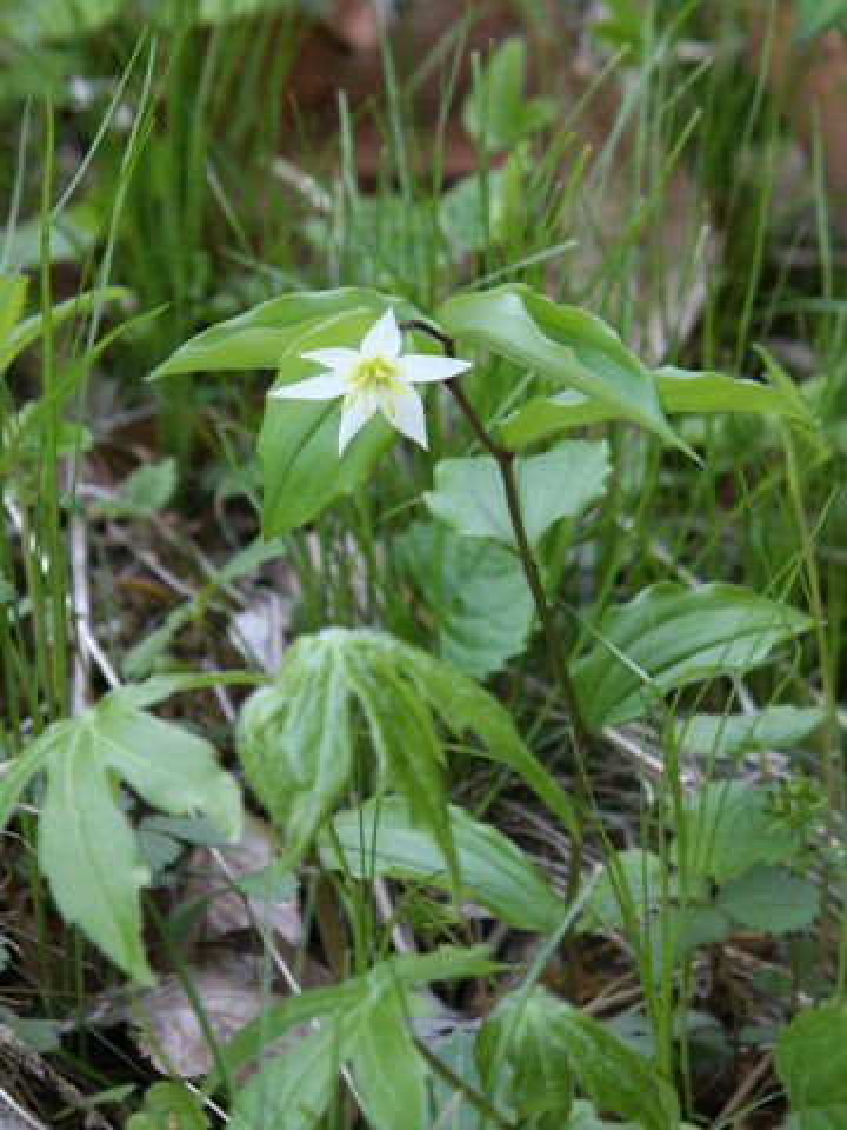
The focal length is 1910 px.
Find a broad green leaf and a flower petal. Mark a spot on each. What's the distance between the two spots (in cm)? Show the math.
Broad green leaf: at (671, 401), depth ~ 48.6 cm
Flower petal: at (431, 368), depth ~ 47.0 cm
Gap in the image plane ~ 6.1 cm
Depth gap = 48.6 - 47.0 = 1.6 cm
Total distance = sqrt(gap in the image plane**2 + depth gap**2) = sqrt(6.1**2 + 1.6**2) = 6.3 cm
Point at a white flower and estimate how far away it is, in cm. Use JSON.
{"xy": [375, 382], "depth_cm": 47.3}
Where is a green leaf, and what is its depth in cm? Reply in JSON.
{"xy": [396, 723], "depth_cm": 40.7}
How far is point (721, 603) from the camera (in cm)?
54.7
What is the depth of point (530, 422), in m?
0.491
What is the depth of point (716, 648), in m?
0.537
